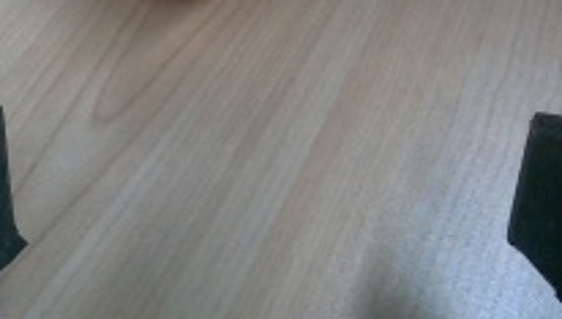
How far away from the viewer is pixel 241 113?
140mm

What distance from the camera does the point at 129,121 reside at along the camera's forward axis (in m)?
0.136

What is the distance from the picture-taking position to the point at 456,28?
15.7 cm

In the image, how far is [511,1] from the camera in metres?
0.163

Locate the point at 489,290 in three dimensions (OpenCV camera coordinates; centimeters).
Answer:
(4.1, 2.6, 12.6)

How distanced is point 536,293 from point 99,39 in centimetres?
11.4

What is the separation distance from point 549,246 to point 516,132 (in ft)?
0.187

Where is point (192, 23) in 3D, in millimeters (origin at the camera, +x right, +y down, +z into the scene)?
(-23, -36, 151)

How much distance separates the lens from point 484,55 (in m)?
0.154

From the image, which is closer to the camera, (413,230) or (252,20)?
(413,230)

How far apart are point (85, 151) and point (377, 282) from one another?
2.72 inches

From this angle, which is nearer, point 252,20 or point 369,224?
point 369,224

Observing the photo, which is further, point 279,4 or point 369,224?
point 279,4

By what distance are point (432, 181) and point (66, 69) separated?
90 millimetres

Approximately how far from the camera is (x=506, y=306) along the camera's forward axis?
0.409 ft

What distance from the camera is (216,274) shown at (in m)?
0.122

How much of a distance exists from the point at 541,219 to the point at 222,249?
6.0cm

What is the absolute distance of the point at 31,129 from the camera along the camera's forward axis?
0.132 m

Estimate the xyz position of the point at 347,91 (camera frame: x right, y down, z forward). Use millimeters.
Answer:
(16, -17, 145)

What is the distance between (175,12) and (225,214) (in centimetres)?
5.8

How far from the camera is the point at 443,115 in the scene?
144 mm
